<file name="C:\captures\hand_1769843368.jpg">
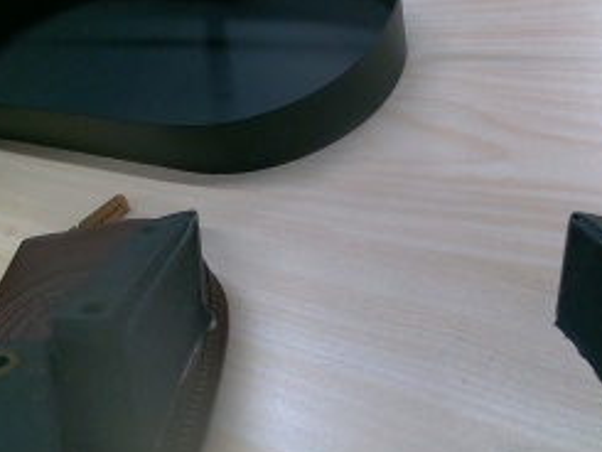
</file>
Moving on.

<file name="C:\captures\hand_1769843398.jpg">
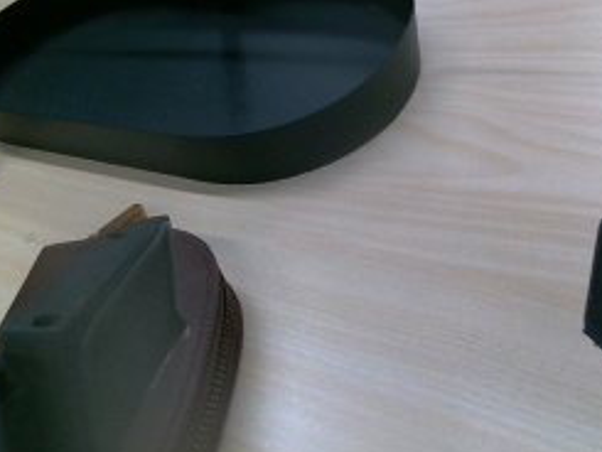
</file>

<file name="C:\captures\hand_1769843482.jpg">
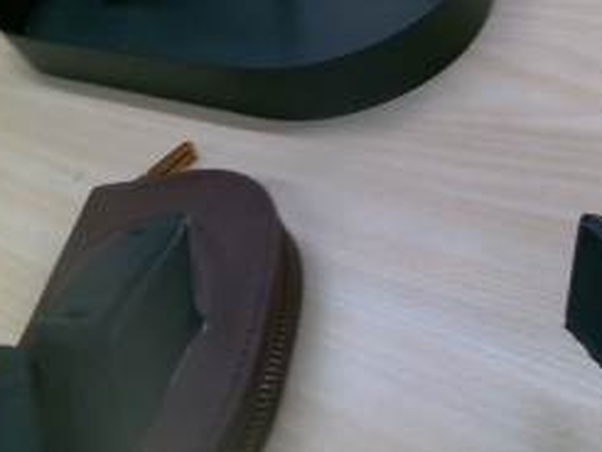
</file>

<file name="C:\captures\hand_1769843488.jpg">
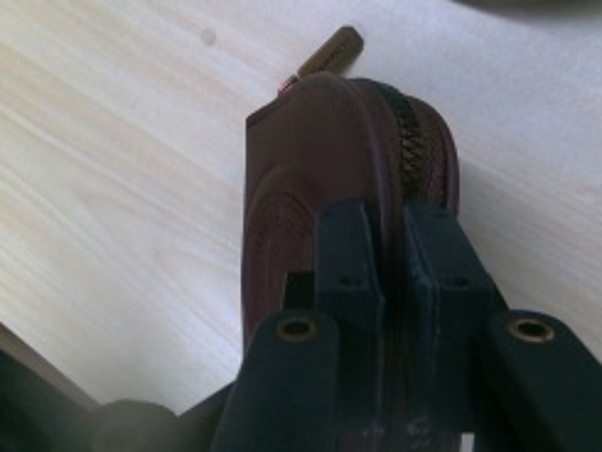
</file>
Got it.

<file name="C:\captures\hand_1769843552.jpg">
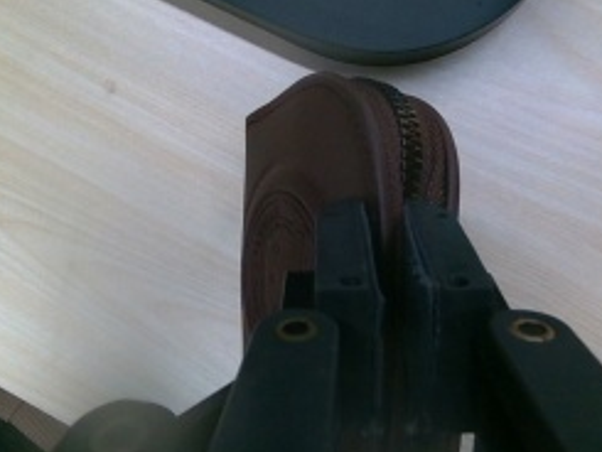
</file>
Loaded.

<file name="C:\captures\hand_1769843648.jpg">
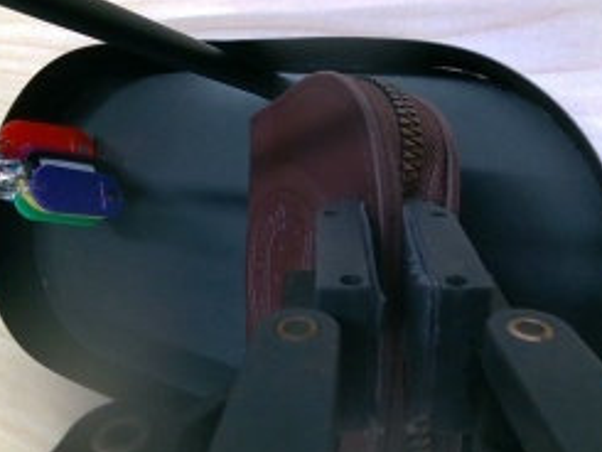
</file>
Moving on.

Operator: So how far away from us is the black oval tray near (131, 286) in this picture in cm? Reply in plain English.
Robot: Judging by eye, the black oval tray near (131, 286) is 27.0 centimetres from the camera.
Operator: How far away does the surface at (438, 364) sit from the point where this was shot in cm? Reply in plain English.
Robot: The surface at (438, 364) sits 7.7 centimetres from the camera.
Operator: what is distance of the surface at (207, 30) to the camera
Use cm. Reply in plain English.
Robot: The depth of the surface at (207, 30) is 25.5 centimetres.
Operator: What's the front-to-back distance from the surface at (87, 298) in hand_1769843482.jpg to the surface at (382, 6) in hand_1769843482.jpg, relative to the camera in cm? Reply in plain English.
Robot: The range offset of the surface at (382, 6) in hand_1769843482.jpg beyond the surface at (87, 298) in hand_1769843482.jpg is 17.0 centimetres.
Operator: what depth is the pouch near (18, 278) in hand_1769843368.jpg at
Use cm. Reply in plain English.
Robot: From the lens, the pouch near (18, 278) in hand_1769843368.jpg is about 19.6 centimetres away.
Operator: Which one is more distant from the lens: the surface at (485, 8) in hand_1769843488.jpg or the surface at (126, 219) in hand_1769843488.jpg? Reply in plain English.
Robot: Given the surface at (485, 8) in hand_1769843488.jpg and the surface at (126, 219) in hand_1769843488.jpg, the farther one from the lens is the surface at (126, 219) in hand_1769843488.jpg.
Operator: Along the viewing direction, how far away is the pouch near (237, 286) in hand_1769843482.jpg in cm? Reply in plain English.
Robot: Along the camera's viewing axis, the pouch near (237, 286) in hand_1769843482.jpg is 15.4 centimetres out.
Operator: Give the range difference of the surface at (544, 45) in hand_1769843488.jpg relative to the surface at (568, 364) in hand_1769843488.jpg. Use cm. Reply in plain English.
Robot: Depth-wise, the surface at (544, 45) in hand_1769843488.jpg exceeds the surface at (568, 364) in hand_1769843488.jpg by 8.9 centimetres.
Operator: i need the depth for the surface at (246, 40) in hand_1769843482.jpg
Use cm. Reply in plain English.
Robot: The depth of the surface at (246, 40) in hand_1769843482.jpg is 26.2 centimetres.
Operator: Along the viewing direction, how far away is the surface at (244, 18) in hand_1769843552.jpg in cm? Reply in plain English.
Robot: The distance from the camera to the surface at (244, 18) in hand_1769843552.jpg is 22.2 centimetres.
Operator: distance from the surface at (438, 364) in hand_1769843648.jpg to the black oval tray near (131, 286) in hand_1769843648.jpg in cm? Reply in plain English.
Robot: The distance from the surface at (438, 364) in hand_1769843648.jpg to the black oval tray near (131, 286) in hand_1769843648.jpg is 21.9 centimetres.
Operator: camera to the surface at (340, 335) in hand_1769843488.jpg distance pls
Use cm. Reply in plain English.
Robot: The depth of the surface at (340, 335) in hand_1769843488.jpg is 7.4 centimetres.
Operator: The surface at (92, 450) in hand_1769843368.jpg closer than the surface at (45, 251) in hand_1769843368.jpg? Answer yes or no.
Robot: Yes
